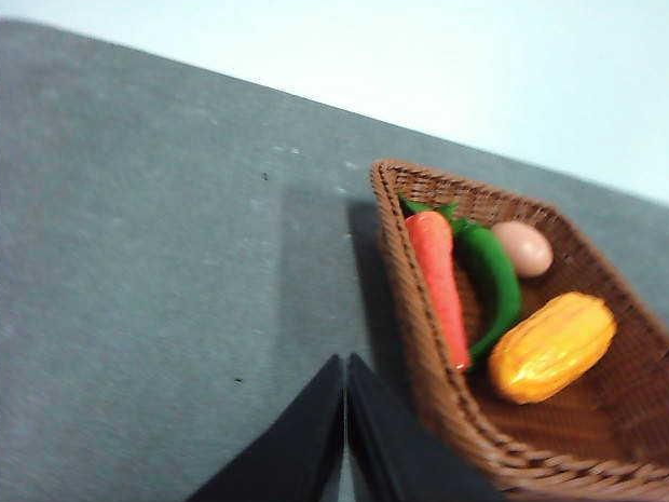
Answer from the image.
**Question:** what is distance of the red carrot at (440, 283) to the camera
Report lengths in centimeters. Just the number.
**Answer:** 33.1

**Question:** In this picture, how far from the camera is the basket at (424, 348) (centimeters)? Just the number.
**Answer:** 23.8

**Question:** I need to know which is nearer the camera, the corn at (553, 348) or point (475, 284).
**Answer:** corn at (553, 348)

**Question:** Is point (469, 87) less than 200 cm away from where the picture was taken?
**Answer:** yes

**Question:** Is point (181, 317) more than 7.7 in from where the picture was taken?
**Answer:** yes

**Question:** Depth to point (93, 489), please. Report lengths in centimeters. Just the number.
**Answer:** 20.0

